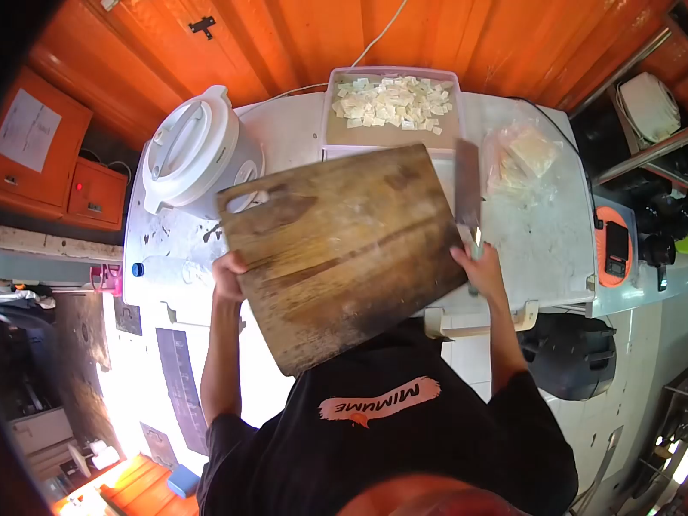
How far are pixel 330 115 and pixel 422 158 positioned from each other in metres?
0.33

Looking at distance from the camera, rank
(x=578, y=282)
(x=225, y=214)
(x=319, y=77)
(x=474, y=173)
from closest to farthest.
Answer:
(x=225, y=214) → (x=474, y=173) → (x=578, y=282) → (x=319, y=77)

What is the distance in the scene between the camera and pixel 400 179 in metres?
0.45

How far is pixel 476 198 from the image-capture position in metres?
0.41

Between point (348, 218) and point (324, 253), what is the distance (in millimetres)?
70

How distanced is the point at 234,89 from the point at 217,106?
1.543 feet

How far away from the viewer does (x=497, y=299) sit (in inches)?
15.84

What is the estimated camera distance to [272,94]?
0.78 metres

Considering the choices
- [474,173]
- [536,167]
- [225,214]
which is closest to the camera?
[225,214]

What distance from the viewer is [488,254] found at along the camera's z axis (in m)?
0.43

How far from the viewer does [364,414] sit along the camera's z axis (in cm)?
25.8

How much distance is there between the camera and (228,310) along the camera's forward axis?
38.4 cm

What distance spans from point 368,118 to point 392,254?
1.371 feet

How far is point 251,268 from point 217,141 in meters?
0.28

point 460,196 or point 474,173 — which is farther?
point 460,196

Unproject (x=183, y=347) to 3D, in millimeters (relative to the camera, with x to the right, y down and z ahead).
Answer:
(-1233, 653, 1643)

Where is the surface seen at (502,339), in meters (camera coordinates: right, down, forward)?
(0.271, 0.143, 0.384)

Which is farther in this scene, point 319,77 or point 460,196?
point 319,77

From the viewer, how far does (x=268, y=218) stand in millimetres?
376

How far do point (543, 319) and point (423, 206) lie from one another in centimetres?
100.2

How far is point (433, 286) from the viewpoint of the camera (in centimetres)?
45.3

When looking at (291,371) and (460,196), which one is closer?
(291,371)

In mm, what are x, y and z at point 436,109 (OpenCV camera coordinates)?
(240, -411, 612)
